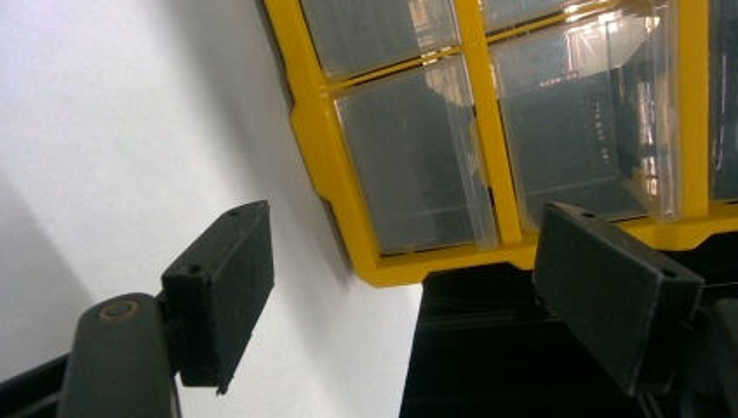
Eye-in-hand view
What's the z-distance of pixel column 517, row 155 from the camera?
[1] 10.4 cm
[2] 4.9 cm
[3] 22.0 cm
3
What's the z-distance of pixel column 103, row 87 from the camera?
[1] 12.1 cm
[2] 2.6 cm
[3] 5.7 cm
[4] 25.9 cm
1
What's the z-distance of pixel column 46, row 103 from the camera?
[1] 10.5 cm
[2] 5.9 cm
1
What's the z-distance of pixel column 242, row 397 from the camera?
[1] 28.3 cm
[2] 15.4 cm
2
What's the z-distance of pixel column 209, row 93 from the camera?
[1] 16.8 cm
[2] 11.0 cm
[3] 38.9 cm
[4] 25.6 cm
1
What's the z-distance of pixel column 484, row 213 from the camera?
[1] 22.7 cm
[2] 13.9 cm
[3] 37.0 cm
1
